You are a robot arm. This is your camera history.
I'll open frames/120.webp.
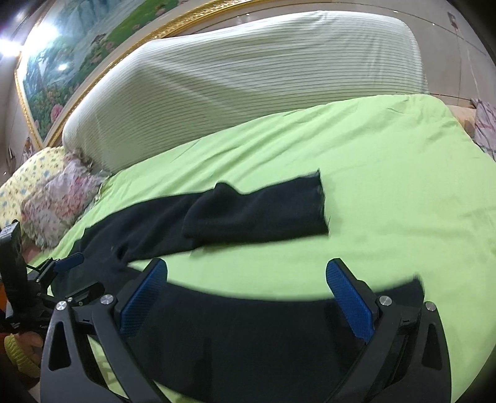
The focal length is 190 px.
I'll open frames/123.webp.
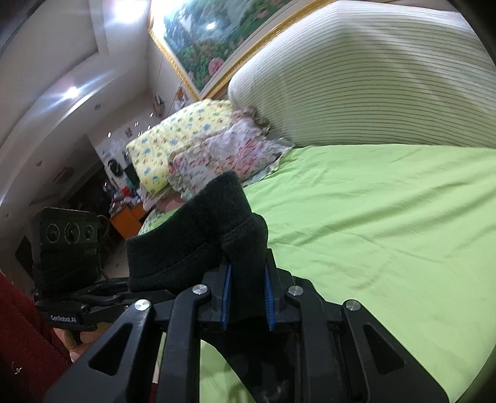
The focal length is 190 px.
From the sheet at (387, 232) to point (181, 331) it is 29.9 centimeters.
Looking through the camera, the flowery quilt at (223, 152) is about 65.1 centimeters away.
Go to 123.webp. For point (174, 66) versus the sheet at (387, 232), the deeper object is point (174, 66).
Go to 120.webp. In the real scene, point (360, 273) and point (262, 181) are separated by 19.5 centimeters, point to point.
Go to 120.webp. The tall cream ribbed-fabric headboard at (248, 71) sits 35.3 centimeters from the camera.
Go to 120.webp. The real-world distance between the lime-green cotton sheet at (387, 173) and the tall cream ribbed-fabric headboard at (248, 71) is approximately 35.3 centimeters.
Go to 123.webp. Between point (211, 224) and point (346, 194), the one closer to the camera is point (211, 224).
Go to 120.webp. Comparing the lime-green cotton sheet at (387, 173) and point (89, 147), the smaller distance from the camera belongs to the lime-green cotton sheet at (387, 173).
